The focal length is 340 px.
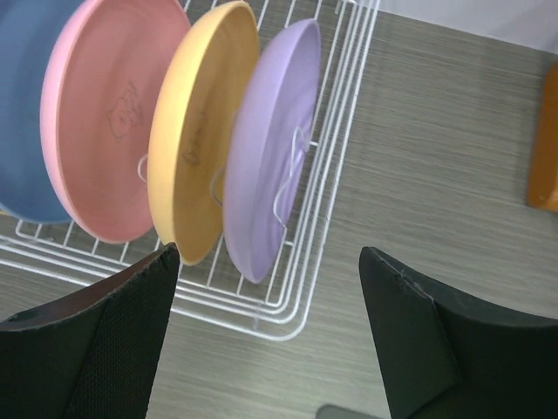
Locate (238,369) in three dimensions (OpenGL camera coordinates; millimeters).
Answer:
(-41, -157, -339)

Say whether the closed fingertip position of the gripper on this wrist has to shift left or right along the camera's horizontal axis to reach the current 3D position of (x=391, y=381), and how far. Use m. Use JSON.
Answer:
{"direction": "right", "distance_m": 0.040}

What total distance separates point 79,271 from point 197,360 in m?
0.152

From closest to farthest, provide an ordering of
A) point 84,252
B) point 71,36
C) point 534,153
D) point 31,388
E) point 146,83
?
point 31,388 < point 71,36 < point 146,83 < point 84,252 < point 534,153

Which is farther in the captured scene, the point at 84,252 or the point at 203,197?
the point at 84,252

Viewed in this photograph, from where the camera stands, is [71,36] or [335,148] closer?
[71,36]

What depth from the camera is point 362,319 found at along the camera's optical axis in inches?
13.87

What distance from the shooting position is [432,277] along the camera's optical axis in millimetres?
363

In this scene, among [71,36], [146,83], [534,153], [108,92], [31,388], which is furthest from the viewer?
[534,153]

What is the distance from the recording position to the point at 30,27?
21.9cm

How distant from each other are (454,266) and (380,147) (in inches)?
6.03

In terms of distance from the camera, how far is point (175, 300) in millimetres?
350

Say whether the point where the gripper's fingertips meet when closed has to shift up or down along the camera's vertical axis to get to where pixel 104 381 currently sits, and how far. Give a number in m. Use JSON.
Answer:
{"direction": "down", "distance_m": 0.024}

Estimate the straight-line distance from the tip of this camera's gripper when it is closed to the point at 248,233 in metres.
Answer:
0.055

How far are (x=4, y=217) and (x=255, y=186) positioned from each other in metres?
0.329

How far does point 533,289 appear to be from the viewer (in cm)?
36.4

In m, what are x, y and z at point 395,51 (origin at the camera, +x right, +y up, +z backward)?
(0.141, 0.194, -0.414)

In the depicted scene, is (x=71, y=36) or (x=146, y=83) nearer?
(x=71, y=36)

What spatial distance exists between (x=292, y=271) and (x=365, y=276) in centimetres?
22.3

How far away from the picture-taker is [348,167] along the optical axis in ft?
1.259

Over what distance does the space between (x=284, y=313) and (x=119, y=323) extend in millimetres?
275

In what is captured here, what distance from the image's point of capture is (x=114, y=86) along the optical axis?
0.238 meters

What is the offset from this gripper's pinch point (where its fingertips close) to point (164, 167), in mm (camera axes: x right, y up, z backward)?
(-60, 42, -38)

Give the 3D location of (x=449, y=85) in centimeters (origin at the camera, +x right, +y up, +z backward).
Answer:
(20.4, 15.1, -40.8)

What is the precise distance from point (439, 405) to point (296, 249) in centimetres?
28.2

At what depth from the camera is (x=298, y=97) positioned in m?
0.293

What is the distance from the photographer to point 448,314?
76 millimetres
